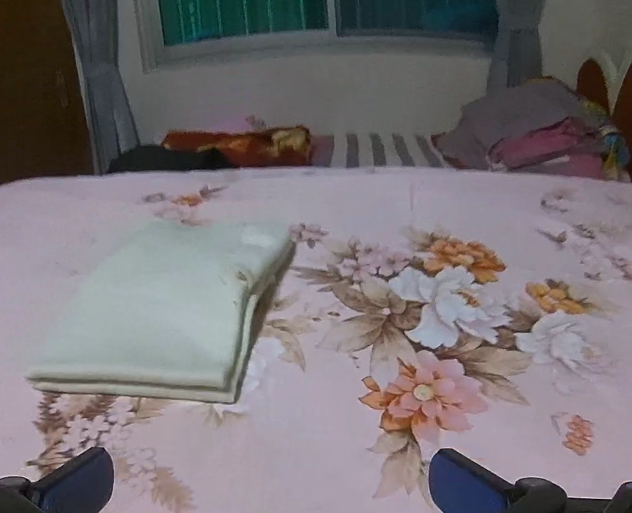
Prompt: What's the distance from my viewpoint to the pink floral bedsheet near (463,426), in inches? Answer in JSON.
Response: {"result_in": 11.4}

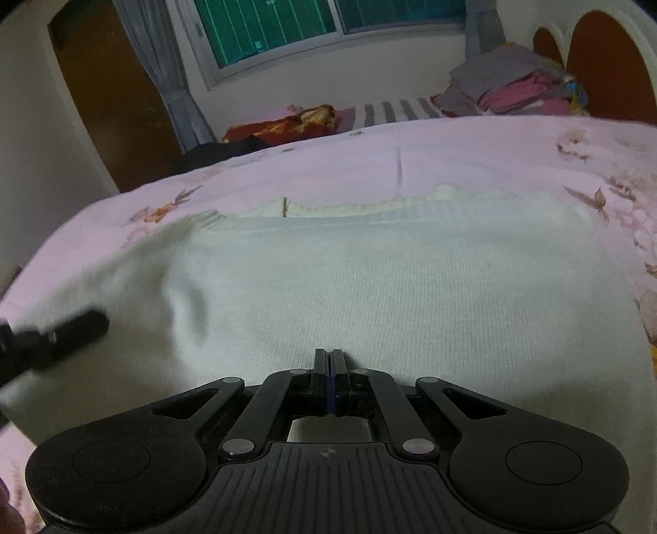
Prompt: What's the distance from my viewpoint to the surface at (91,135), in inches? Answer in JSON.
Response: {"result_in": 65.0}

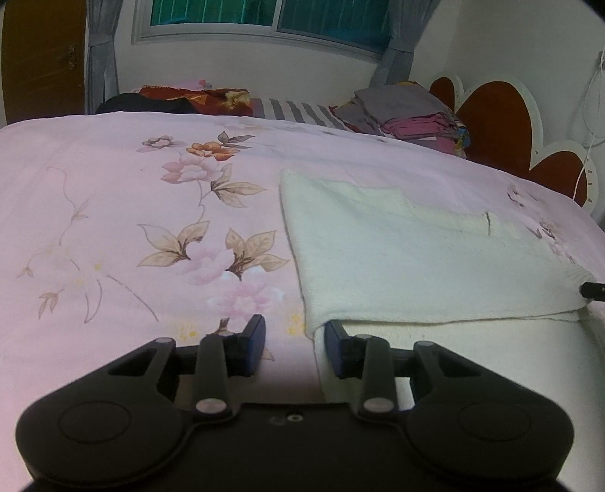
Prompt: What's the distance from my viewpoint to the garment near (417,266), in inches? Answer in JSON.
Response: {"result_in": 8.1}

